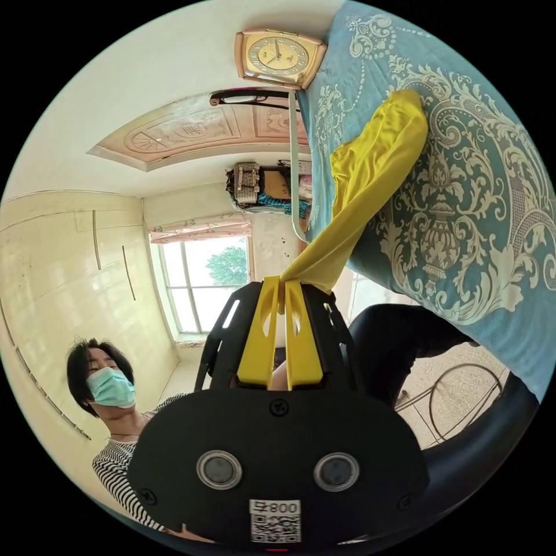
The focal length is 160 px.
distance from camera to the spot at pixel (188, 165), in cm? 148 centimetres.
The spot at pixel (165, 325) closer than the spot at pixel (140, 316)? Answer yes or no. No.
How far back from the lens is the spot at pixel (155, 355), in cm? 262 centimetres.
